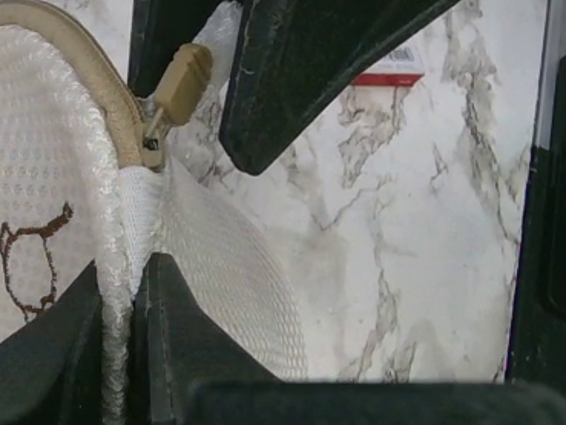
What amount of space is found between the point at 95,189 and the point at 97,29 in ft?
0.896

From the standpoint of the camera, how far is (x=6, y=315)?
0.171m

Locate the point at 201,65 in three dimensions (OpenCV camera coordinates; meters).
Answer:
(-0.017, -0.030, 0.134)

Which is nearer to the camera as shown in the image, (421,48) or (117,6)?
(117,6)

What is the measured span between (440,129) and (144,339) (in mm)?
368

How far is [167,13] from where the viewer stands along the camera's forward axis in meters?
0.127

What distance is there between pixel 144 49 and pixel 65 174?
0.039 m

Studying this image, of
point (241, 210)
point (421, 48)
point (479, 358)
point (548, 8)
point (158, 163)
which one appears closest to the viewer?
point (158, 163)

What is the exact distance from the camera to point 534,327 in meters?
0.409

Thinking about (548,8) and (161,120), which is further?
(548,8)

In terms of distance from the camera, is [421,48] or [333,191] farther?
[421,48]

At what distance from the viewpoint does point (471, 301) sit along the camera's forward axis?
0.399 meters

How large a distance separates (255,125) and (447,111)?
1.154ft

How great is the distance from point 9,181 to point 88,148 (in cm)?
5.1

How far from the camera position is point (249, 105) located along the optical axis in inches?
4.45

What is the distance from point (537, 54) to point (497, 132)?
0.084m

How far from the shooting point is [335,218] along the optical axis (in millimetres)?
383

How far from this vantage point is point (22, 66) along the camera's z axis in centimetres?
15.2

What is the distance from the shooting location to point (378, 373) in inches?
14.20

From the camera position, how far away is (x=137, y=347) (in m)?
0.089

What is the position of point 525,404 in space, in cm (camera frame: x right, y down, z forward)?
(1.2, 1.0, 3.7)

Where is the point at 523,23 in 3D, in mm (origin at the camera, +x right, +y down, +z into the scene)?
(168, -135, 505)

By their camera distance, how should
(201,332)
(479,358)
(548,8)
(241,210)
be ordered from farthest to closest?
(548,8) > (479,358) > (241,210) > (201,332)
